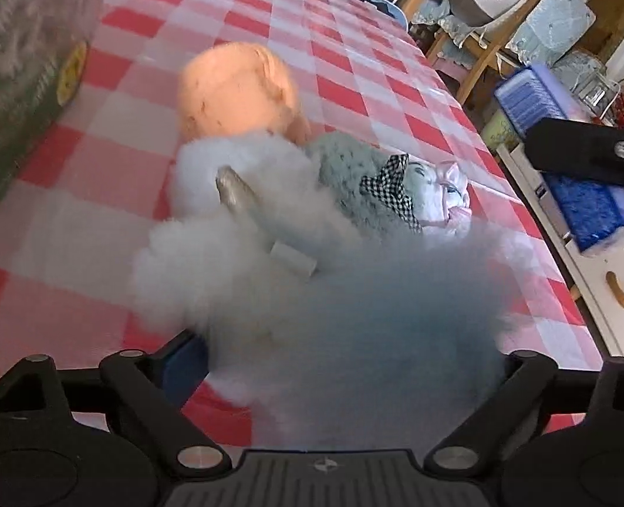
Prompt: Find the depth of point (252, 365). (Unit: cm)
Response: It's roughly 12.3 cm from the lens.

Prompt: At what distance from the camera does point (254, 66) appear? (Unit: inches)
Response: About 8.9 in from the camera.

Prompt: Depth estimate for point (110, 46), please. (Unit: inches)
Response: Looks like 10.8 in.

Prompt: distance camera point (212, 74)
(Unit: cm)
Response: About 22.1 cm from the camera.

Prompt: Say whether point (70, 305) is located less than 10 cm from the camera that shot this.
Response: no

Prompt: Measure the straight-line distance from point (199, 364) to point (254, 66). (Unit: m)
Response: Just about 0.170 m.

